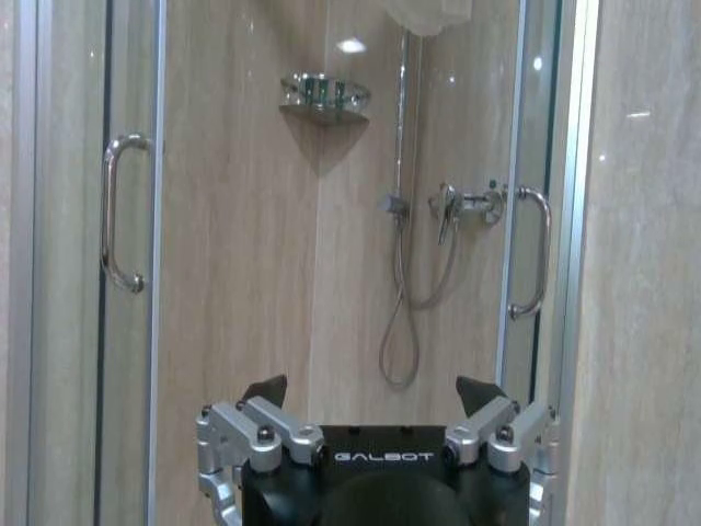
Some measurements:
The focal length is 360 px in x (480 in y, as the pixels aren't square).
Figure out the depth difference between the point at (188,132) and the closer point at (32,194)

That's about 10.9 in.

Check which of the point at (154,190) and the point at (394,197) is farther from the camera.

The point at (394,197) lies farther out.

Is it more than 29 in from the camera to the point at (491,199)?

Yes

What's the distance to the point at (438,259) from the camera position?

Roughly 42.9 in.

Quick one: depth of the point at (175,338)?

Depth: 38.9 in.

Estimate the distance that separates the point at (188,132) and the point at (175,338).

Somewhere around 16.8 in.

